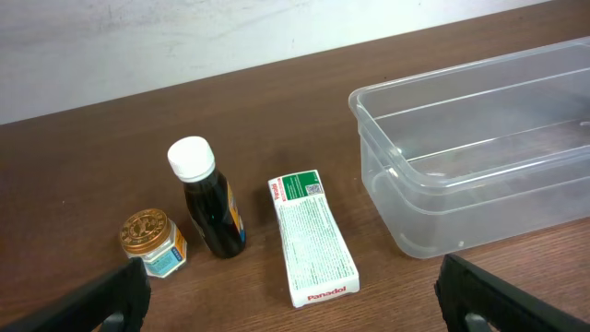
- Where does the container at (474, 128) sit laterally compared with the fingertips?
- right by 0.195m
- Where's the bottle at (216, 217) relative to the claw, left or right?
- left
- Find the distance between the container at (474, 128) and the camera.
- 0.325m
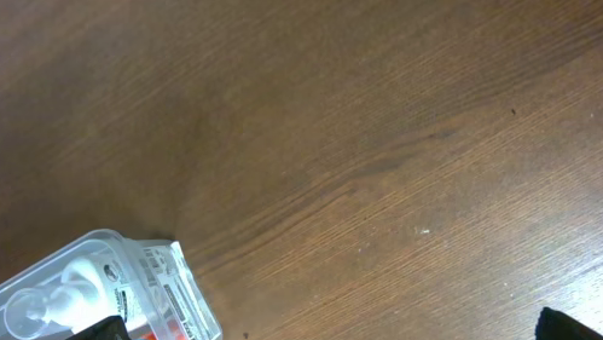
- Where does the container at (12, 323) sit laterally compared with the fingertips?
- left by 0.179m
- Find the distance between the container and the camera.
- 0.228m
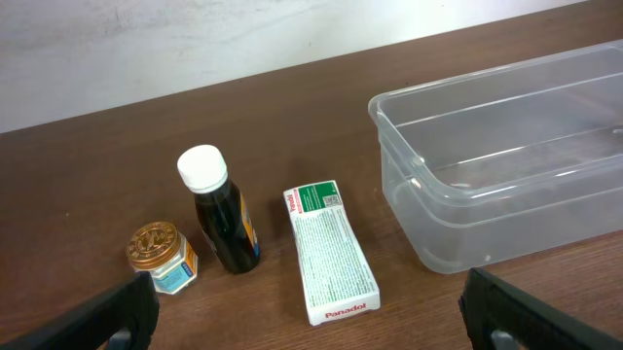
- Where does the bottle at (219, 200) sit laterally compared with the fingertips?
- left by 0.064m
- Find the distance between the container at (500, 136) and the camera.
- 0.325m
